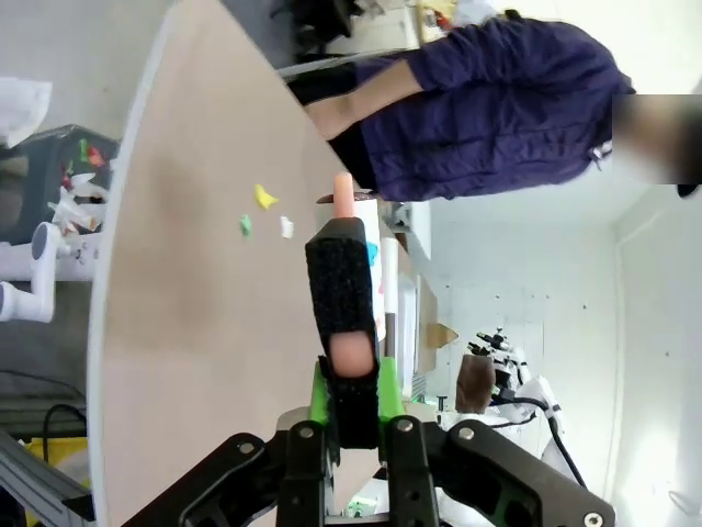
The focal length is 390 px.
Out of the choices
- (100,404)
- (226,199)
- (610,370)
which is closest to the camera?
(100,404)

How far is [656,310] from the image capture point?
273.4 cm

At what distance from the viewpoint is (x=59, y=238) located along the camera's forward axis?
0.976 ft

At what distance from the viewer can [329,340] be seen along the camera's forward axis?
122 millimetres

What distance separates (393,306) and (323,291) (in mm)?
454

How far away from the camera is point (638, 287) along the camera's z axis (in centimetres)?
312.6

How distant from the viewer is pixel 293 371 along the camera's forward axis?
460 mm

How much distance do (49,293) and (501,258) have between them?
165.76 inches

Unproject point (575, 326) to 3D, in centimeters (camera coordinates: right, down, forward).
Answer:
(225.2, 44.8, 368.9)

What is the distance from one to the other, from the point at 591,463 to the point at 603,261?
2150 millimetres

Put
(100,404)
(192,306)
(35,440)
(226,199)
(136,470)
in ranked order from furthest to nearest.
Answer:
(35,440), (226,199), (192,306), (136,470), (100,404)

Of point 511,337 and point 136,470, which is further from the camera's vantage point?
point 511,337

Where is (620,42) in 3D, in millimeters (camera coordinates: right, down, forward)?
(2055, -1894, 2205)

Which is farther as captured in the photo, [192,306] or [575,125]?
[575,125]

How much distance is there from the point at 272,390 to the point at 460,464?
337 millimetres

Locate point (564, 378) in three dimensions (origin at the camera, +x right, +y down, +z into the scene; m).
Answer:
(2.110, 0.971, 3.618)

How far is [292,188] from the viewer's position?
460mm

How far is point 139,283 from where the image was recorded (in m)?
0.235

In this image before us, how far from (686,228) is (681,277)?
370mm

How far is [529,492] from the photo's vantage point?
8.0cm

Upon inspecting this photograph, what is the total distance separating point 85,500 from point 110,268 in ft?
1.100

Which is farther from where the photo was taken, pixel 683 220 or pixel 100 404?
pixel 683 220

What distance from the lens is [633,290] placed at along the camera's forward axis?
324.1 cm
